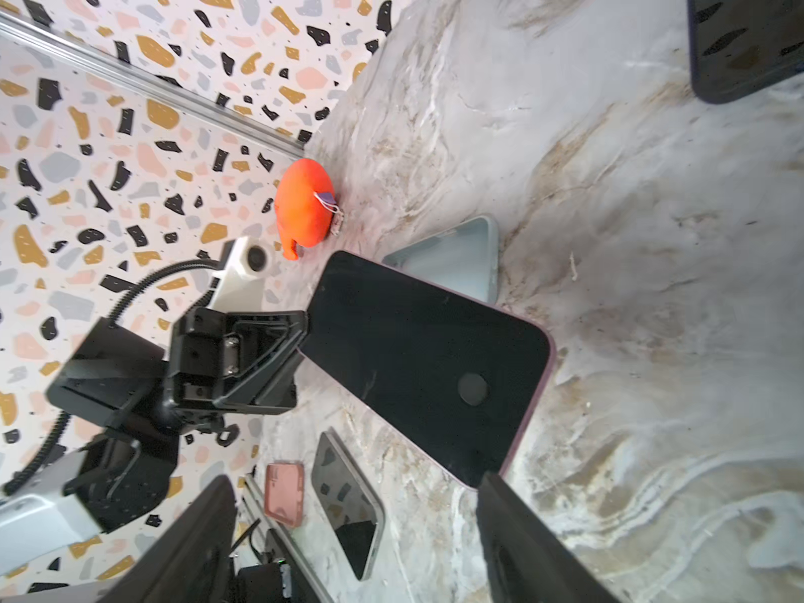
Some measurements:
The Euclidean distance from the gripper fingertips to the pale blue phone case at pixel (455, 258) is 0.233 m.
